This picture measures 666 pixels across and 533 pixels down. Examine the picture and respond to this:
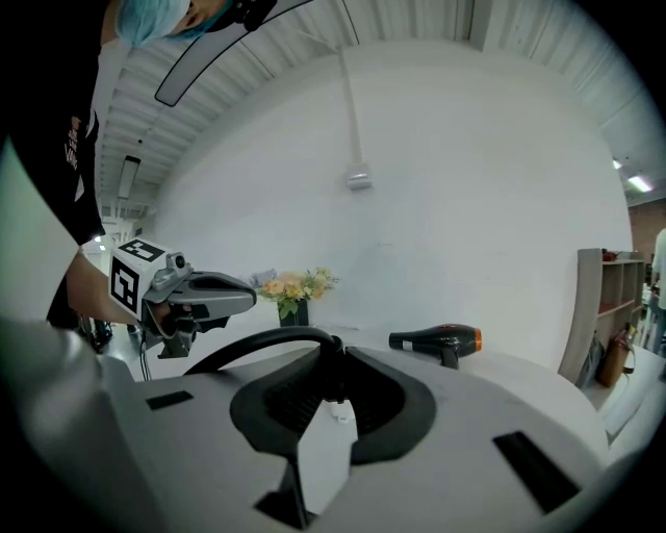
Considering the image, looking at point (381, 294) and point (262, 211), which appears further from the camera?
point (262, 211)

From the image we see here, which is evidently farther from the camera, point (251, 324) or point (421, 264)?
point (251, 324)

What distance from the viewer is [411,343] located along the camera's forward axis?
372 millimetres

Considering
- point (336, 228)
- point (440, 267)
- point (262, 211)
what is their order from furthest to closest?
point (262, 211)
point (336, 228)
point (440, 267)

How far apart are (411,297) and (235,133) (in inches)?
62.45

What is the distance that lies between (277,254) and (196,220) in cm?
97.8

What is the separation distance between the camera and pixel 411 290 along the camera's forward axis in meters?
0.527

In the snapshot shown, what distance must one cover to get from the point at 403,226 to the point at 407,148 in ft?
1.089

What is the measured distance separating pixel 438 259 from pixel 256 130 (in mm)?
1295

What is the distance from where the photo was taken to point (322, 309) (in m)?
0.650

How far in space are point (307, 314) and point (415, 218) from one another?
0.587 metres

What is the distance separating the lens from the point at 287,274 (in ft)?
1.634

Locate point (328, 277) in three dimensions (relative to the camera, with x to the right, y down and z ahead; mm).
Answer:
(-22, 38, 535)

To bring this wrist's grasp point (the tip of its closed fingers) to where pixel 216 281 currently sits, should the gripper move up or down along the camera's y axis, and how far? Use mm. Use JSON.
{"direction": "up", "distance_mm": 33}

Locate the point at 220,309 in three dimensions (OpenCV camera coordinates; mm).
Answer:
(-127, 48, 148)

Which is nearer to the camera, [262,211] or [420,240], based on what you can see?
[420,240]

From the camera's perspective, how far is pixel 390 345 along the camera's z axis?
41.7 cm

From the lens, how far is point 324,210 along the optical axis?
0.636 m

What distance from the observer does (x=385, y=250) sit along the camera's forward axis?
556mm

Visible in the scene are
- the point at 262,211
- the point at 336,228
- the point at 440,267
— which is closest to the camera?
the point at 440,267

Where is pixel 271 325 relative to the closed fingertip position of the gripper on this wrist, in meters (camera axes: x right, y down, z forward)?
(-0.309, 0.241, 0.617)

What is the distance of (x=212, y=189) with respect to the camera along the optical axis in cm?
94.2

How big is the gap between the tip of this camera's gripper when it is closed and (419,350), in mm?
378

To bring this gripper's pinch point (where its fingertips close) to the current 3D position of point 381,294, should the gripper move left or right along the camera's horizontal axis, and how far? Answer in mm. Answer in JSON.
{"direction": "right", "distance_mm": 180}

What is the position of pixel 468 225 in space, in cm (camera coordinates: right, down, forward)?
(47.7, -14.6, 45.0)

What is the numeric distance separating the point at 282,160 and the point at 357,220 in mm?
536

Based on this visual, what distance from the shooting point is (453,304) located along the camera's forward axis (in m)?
0.476
